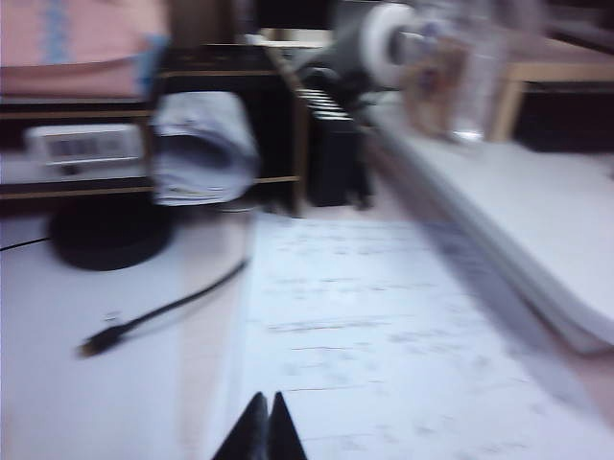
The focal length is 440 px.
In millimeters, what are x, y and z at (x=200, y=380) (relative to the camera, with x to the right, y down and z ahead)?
(-66, 90, 258)

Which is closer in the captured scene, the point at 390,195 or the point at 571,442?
the point at 571,442

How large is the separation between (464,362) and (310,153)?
0.239 meters

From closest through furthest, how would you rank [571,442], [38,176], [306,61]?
[571,442] < [38,176] < [306,61]

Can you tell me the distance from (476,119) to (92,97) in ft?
1.133

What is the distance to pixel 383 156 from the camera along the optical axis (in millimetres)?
559

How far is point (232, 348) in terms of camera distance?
0.920 ft

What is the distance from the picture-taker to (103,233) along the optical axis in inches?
13.78

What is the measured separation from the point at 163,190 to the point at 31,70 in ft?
0.385

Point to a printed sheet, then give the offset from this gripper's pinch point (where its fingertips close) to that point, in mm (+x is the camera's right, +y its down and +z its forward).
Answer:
[365,326], offset (45, 31, 206)

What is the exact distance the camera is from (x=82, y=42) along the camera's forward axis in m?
0.305

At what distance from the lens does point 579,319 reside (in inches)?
9.87

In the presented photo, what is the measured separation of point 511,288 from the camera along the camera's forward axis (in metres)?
0.347

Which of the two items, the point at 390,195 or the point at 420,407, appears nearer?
the point at 420,407

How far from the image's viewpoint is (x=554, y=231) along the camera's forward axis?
12.37 inches

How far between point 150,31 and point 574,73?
394mm

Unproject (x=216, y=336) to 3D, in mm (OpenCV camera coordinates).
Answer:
(-63, 71, 288)

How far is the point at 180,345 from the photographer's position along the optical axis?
11.05 inches
